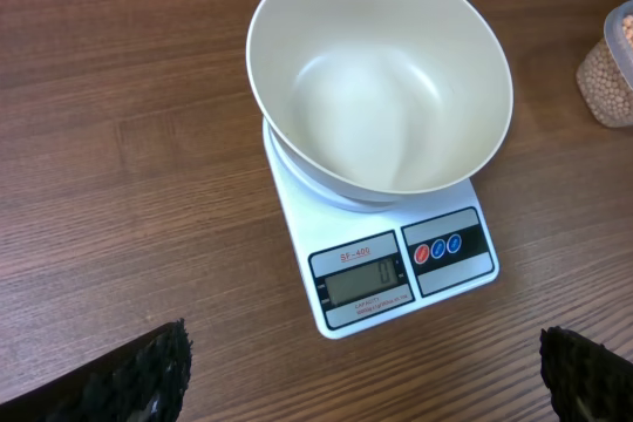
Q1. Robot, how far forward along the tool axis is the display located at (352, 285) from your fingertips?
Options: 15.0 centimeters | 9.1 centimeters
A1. 15.0 centimeters

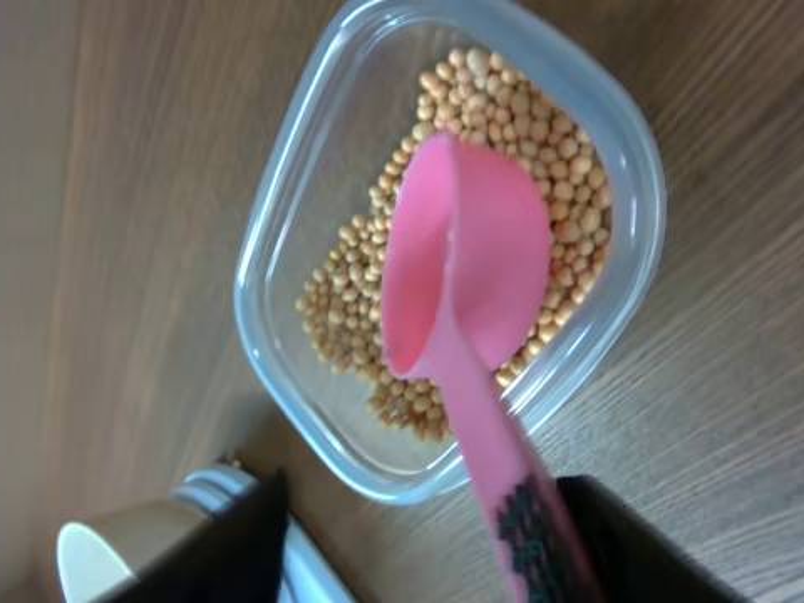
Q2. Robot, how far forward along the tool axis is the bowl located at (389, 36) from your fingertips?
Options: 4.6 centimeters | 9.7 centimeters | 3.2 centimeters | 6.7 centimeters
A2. 9.7 centimeters

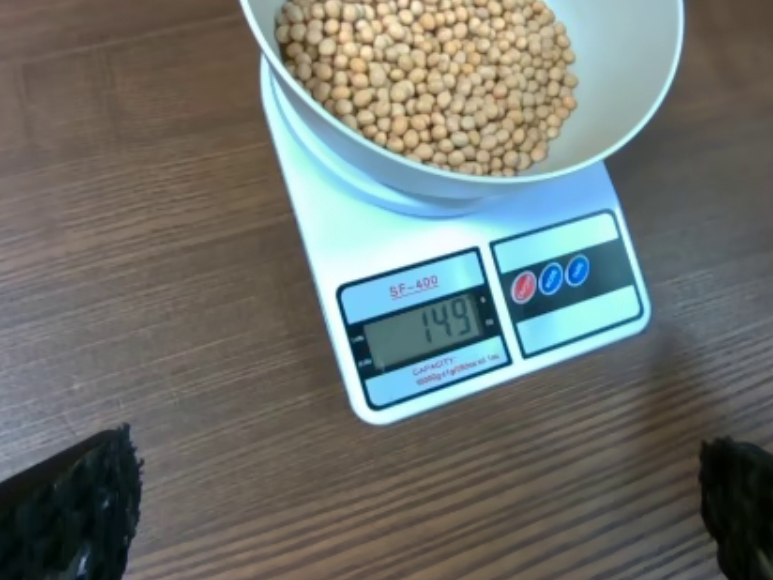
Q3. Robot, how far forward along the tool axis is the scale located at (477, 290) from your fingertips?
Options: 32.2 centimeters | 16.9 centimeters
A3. 16.9 centimeters

